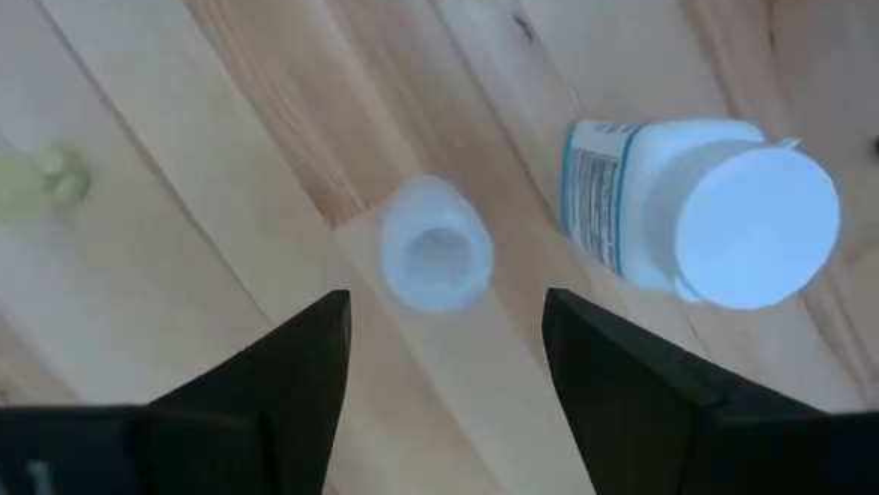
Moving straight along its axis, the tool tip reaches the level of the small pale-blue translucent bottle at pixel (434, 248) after 3.0 centimetres.
